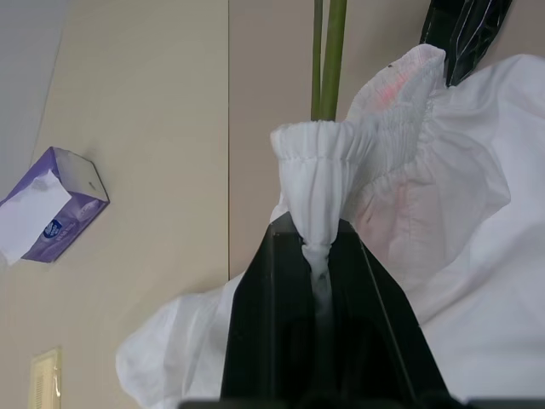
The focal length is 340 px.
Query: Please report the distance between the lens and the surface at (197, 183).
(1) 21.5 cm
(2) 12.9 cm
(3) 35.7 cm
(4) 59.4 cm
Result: 3
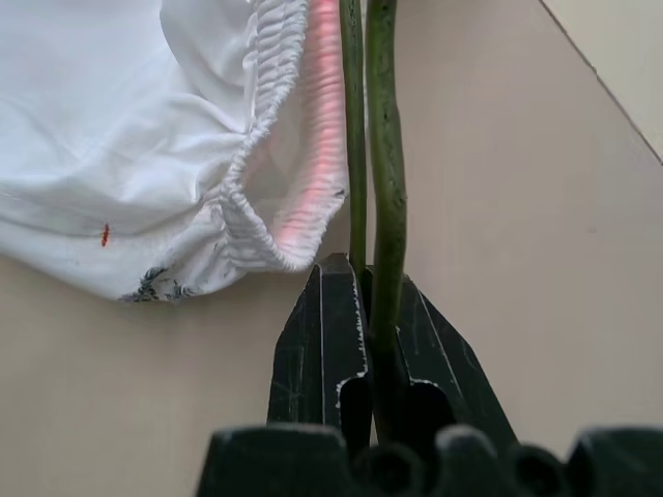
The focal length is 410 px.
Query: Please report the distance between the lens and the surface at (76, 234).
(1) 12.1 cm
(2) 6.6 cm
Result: 1
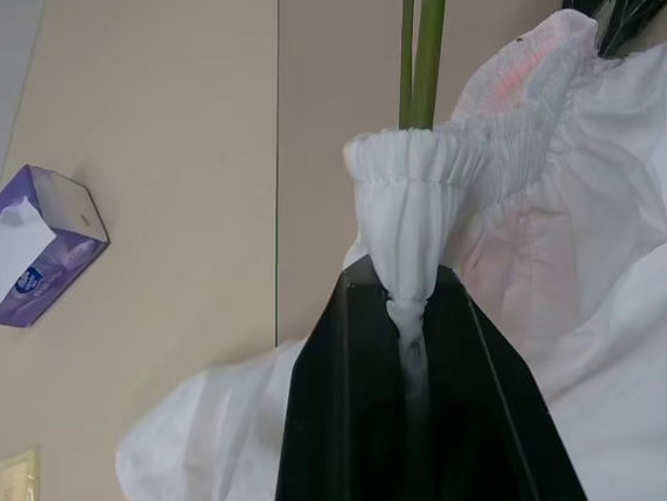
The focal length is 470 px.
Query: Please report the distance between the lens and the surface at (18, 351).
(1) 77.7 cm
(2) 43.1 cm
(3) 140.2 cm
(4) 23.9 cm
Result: 2
